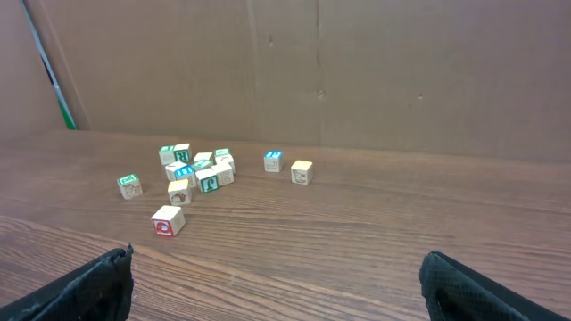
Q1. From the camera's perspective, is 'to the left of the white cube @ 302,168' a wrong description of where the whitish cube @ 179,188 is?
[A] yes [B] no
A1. B

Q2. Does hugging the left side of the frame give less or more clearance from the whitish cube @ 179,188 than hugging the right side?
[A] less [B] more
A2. A

